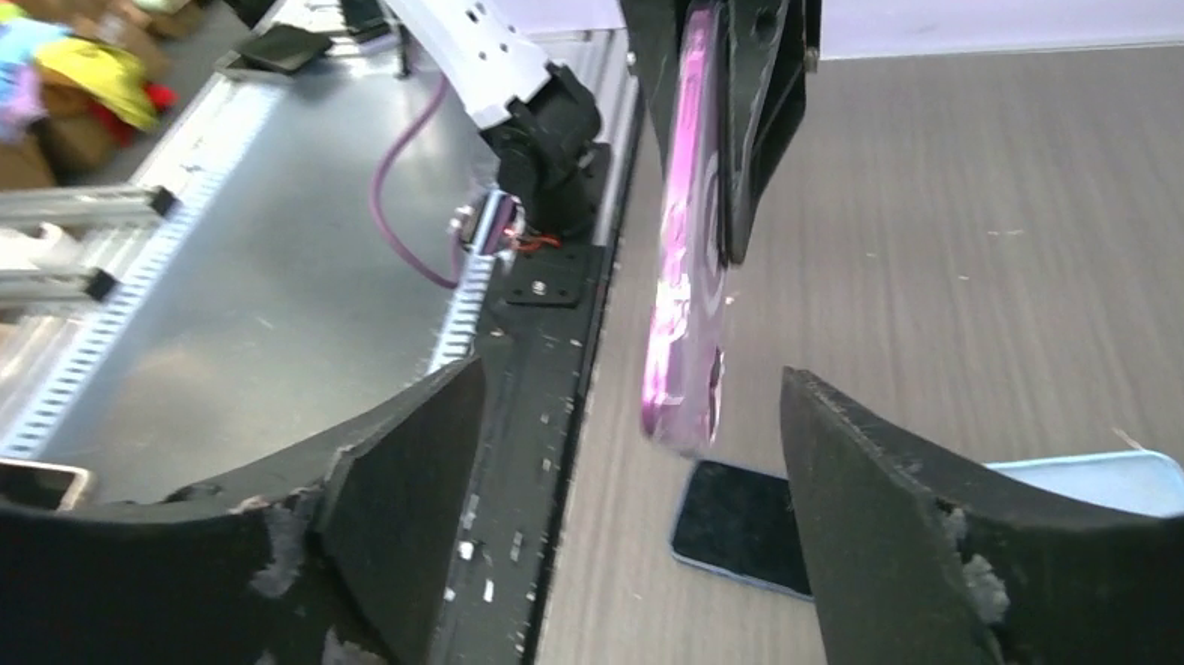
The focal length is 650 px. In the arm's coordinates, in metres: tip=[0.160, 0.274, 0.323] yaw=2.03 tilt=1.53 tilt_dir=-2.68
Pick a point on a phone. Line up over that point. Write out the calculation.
Phone: pixel (733, 537)
Spot straight below the gripper: (646, 446)
Error right in the picture ≈ 0.025 m
Error up in the picture ≈ 0.056 m (as if seen from straight overhead; perspective puts the point's pixel below the landing spot)
Picture right, in the arm's axes = (cos(yaw), sin(yaw)) = (cos(2.03), sin(2.03)) = (-0.443, 0.896)
Picture up, in the arm's axes = (-sin(yaw), cos(yaw)) = (-0.896, -0.443)
Move = error right × picture right + error up × picture up = 0.025 × (-0.443, 0.896) + 0.056 × (-0.896, -0.443) = (-0.061, -0.002) m
Goal = tip + move = (0.160, 0.274) + (-0.061, -0.002) = (0.099, 0.272) m
Distance to move = √((-0.061)² + (-0.002)²) = 0.061 m
Lined up already (within 0.02 m)? 0.061 ≥ 0.02, so no
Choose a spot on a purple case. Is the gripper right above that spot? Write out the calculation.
Purple case: pixel (683, 342)
Spot straight below the gripper: (646, 446)
Error right in the picture ≈ 0.012 m
Error up in the picture ≈ 0.022 m
Picture right, in the arm's axes = (cos(yaw), sin(yaw)) = (cos(2.03), sin(2.03)) = (-0.443, 0.896)
Picture up, in the arm's axes = (-sin(yaw), cos(yaw)) = (-0.896, -0.443)
Move = error right × picture right + error up × picture up = 0.012 × (-0.443, 0.896) + 0.022 × (-0.896, -0.443) = (-0.025, 0.001) m
Goal = tip + move = (0.160, 0.274) + (-0.025, 0.001) = (0.135, 0.275) m
Distance to move = √((-0.025)² + 0.001²) = 0.025 m
Lined up (within 0.02 m)? 0.025 ≥ 0.02, so no
